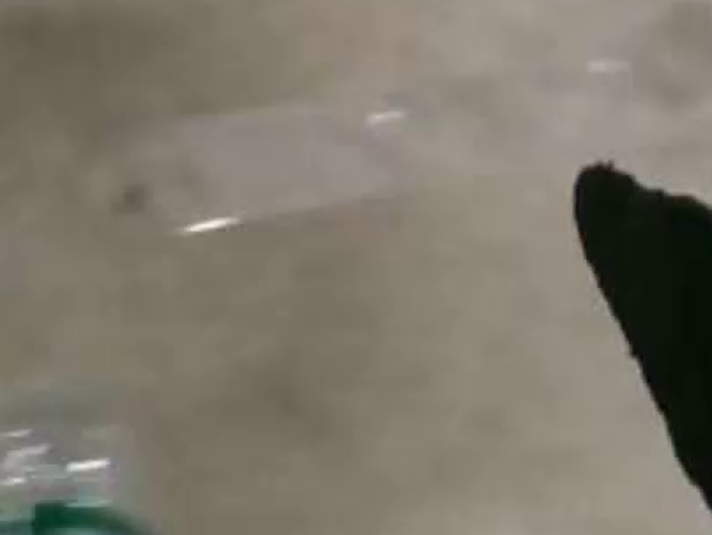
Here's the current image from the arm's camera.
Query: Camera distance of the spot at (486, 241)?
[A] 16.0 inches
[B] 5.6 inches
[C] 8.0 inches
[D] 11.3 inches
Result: A
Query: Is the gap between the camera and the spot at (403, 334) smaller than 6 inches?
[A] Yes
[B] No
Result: B
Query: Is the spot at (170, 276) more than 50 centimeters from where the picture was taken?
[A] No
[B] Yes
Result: A
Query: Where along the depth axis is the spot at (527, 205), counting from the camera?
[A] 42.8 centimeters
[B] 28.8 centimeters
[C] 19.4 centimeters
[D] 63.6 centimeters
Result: A
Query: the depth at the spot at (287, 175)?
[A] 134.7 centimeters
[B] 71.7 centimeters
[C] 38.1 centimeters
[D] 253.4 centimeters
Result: C
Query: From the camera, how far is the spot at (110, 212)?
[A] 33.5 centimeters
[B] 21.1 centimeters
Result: A
